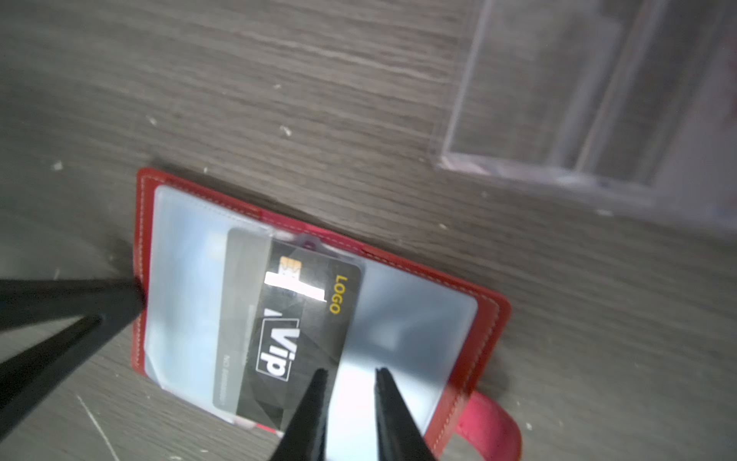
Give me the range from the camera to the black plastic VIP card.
10cm

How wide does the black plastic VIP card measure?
5cm

